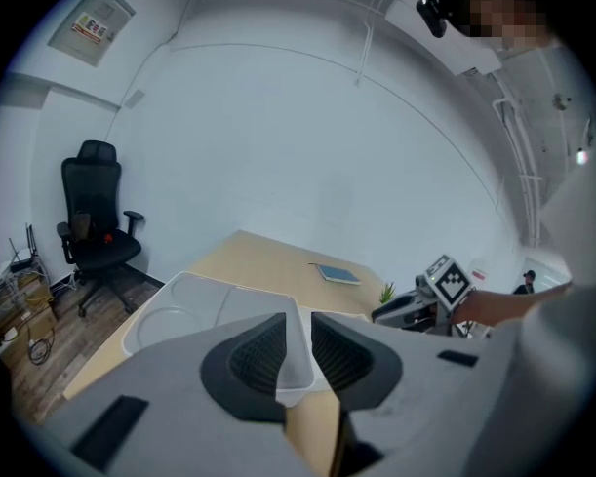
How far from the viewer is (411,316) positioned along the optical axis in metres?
0.209

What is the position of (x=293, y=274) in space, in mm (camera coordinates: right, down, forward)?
(-20, 152, 608)

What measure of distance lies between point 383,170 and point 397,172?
121 mm

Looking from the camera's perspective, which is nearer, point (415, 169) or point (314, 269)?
point (314, 269)

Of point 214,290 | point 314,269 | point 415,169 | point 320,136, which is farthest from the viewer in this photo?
point 415,169

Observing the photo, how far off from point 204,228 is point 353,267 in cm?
105.4

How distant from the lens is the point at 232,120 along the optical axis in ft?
2.397

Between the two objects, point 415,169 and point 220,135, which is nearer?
point 220,135

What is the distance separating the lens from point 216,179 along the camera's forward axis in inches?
32.61

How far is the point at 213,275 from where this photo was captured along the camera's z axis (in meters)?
0.415

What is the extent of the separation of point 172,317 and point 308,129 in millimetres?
1046

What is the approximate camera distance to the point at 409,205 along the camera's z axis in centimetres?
95.7

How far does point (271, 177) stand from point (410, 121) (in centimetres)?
115.1

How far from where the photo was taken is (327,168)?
2.834ft

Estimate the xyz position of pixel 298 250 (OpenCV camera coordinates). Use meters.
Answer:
(0.006, 0.075, 0.929)

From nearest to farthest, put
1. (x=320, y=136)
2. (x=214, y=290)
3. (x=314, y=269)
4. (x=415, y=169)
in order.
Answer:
(x=214, y=290) < (x=314, y=269) < (x=320, y=136) < (x=415, y=169)

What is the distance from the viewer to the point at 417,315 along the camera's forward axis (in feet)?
0.672

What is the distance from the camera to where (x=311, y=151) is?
830mm

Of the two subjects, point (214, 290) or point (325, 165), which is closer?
point (214, 290)

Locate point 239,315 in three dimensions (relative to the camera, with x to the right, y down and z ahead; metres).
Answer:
(-0.100, 0.132, 0.225)

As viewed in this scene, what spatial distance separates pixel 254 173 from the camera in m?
0.841

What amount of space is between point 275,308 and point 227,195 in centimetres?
82.7

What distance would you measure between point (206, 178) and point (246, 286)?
79.3 centimetres
